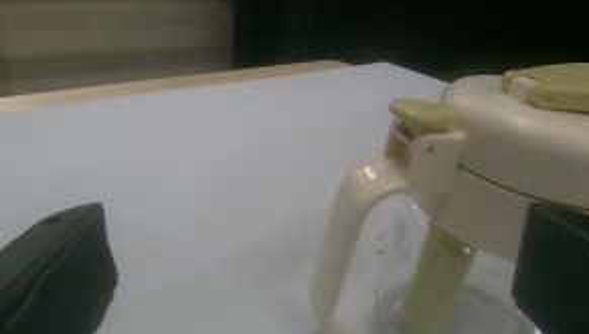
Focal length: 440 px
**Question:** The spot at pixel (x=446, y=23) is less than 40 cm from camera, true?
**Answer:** no

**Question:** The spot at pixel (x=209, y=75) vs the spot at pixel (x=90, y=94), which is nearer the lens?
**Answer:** the spot at pixel (x=90, y=94)

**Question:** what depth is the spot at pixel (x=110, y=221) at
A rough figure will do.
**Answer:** roughly 25 cm

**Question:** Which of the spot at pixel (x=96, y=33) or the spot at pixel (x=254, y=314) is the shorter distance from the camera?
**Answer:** the spot at pixel (x=254, y=314)

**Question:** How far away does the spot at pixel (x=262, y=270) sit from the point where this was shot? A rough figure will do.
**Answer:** roughly 23 cm

